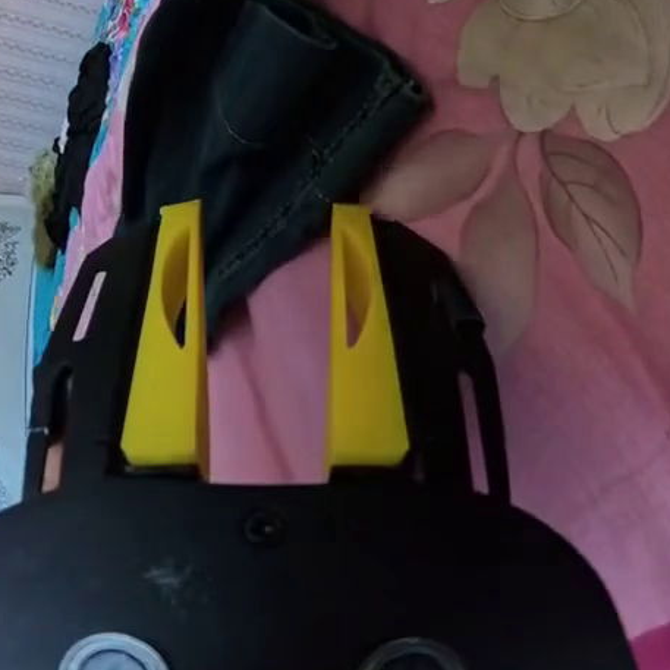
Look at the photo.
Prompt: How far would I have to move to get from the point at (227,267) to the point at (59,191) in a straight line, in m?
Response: 1.165 meters

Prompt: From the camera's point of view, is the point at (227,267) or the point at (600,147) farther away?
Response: the point at (227,267)

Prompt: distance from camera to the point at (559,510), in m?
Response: 0.115 meters

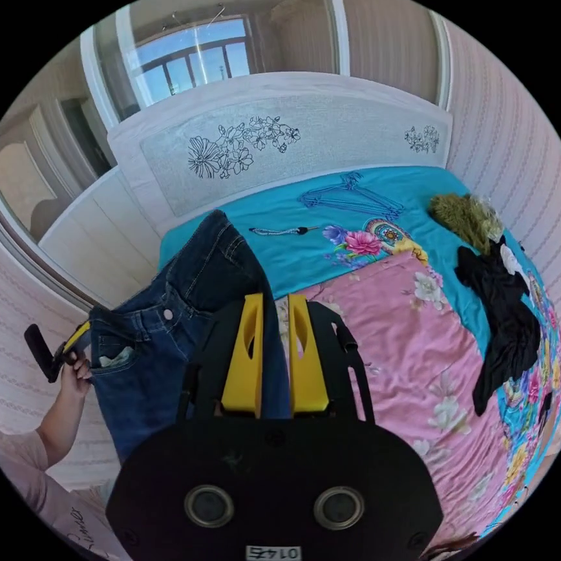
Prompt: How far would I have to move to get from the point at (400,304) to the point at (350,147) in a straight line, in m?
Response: 0.779 meters

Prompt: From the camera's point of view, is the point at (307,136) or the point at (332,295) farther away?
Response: the point at (307,136)

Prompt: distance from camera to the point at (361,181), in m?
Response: 0.788 meters

